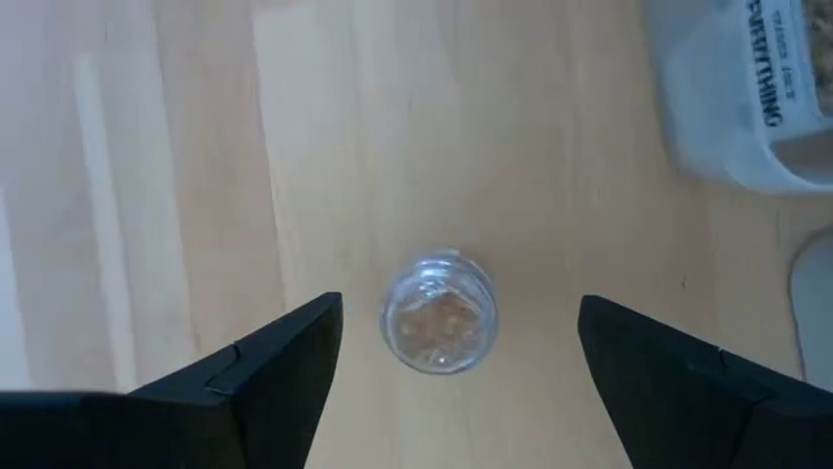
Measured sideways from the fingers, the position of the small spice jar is 5 mm left.
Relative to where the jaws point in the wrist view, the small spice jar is 13 mm down.
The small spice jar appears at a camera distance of 132 mm.
